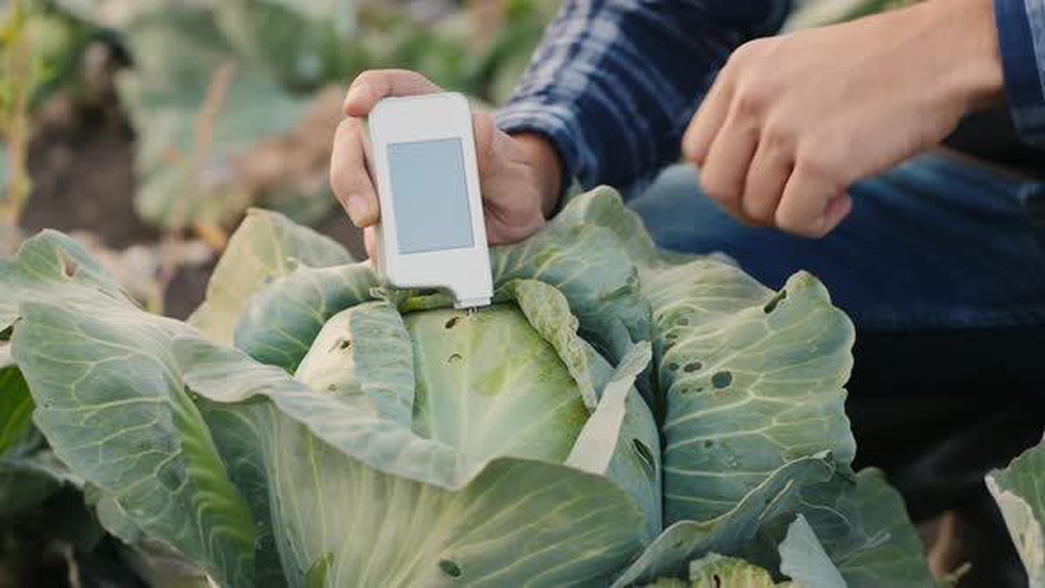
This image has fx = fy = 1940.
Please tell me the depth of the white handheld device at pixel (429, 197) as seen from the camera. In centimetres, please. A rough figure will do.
88 centimetres
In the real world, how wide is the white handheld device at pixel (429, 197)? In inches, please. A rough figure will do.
2 inches
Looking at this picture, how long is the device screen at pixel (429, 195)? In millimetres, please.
49 millimetres
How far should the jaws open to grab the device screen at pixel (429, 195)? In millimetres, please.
34 millimetres
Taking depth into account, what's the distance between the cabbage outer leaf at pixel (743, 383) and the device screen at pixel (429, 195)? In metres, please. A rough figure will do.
0.17 metres
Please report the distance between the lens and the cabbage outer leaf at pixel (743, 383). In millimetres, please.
889 millimetres
